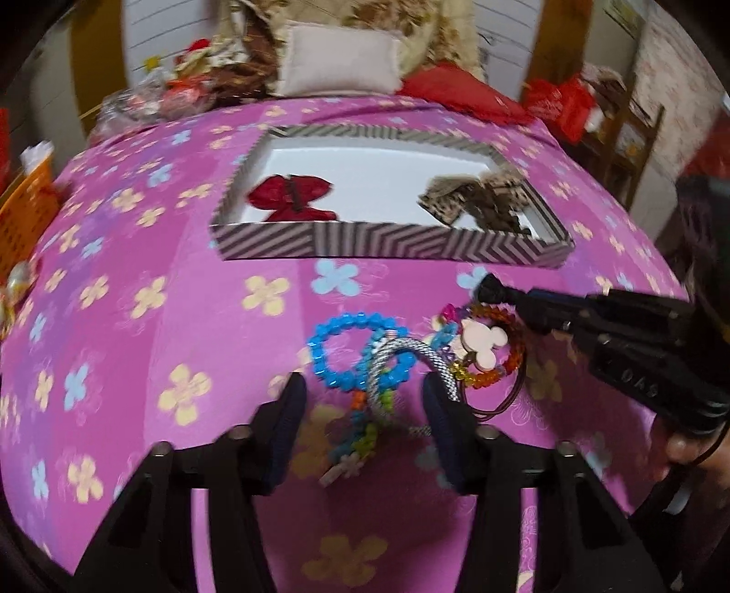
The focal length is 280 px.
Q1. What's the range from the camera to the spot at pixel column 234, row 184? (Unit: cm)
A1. ~22.0 cm.

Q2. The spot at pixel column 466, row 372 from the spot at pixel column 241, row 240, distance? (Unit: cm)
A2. ~18.2 cm.

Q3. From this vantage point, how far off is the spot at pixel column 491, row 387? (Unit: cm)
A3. ~16.5 cm.

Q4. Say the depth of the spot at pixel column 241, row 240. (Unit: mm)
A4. ~191 mm.

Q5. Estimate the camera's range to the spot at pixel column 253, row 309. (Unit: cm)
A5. ~18.4 cm.

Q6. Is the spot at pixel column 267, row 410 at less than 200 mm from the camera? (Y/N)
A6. Y.

